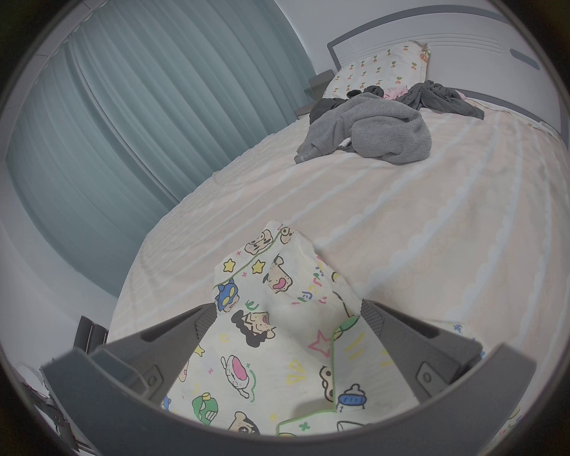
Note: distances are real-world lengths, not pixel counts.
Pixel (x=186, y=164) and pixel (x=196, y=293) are 46.9 in apart.
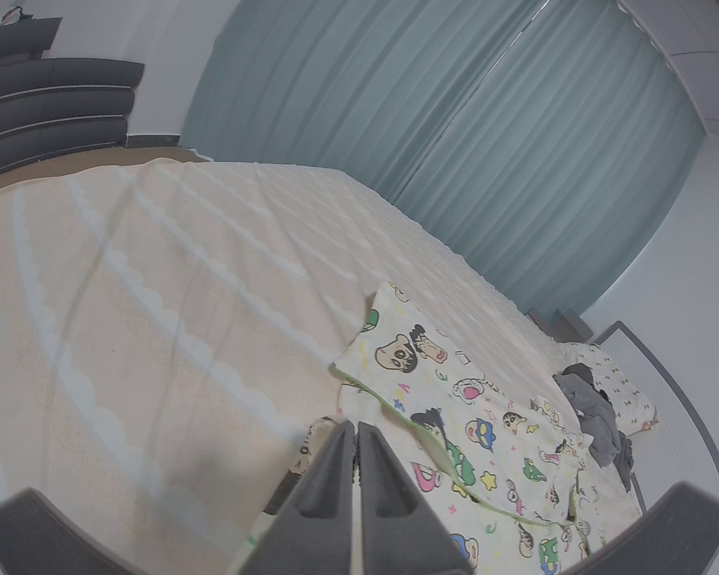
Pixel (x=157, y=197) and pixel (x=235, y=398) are 10.9 in apart.
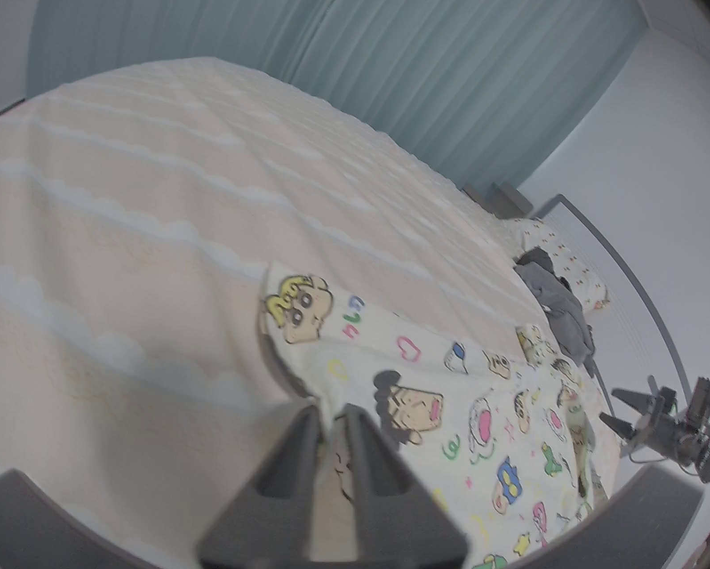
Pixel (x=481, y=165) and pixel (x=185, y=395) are 72.0 in apart.
